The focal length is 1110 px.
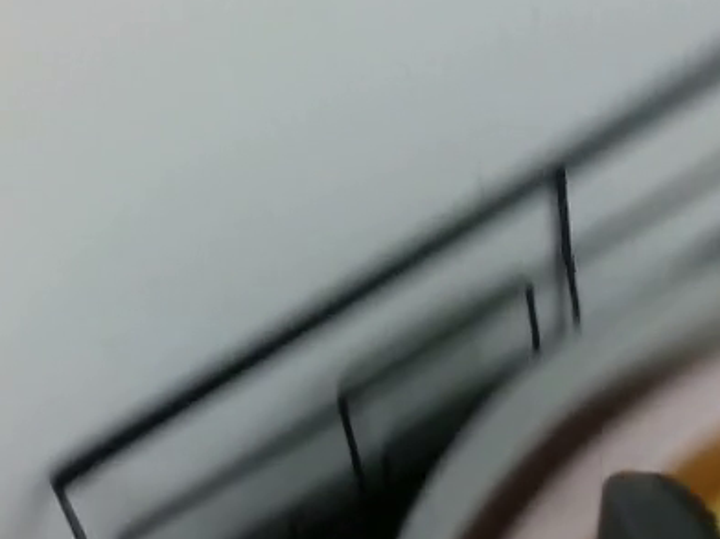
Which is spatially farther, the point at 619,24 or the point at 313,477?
the point at 313,477

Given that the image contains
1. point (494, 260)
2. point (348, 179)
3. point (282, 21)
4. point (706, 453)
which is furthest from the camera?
point (494, 260)

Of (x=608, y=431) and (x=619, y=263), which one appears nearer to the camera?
(x=608, y=431)

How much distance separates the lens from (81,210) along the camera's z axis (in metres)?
0.365

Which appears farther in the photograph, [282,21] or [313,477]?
[313,477]

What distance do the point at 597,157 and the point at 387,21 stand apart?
141 mm

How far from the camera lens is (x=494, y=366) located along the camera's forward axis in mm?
548

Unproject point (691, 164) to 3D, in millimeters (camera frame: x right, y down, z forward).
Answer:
(150, -48, 524)

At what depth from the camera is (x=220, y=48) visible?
35.6 cm

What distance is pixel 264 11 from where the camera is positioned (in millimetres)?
357

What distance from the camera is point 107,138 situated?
35.3cm

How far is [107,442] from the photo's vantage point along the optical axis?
1.430 ft

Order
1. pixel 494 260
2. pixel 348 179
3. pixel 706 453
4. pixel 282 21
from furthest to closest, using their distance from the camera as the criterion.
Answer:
pixel 494 260 > pixel 348 179 > pixel 282 21 > pixel 706 453

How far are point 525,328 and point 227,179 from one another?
0.205 meters

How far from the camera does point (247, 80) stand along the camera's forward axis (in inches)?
14.56

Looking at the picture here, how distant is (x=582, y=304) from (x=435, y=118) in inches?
6.40

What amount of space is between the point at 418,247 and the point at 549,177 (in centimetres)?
6.5

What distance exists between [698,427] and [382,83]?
6.91 inches

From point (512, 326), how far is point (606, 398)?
0.782ft

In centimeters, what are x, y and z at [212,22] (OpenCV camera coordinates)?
(-4.6, -7.8, 34.8)

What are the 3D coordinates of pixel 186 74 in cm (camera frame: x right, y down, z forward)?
(-5.6, -6.3, 35.5)

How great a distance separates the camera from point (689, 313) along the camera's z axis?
0.308m

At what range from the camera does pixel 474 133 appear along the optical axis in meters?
0.442
